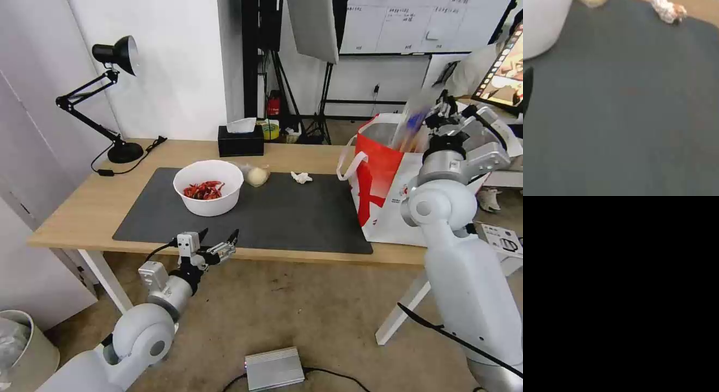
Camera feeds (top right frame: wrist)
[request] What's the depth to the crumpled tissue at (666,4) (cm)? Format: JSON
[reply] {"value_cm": 51.1}
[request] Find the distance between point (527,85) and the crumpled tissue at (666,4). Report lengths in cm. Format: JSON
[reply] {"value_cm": 43.8}
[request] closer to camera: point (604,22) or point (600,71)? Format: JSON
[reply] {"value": "point (600,71)"}
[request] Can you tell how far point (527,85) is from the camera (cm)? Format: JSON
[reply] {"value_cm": 11.6}
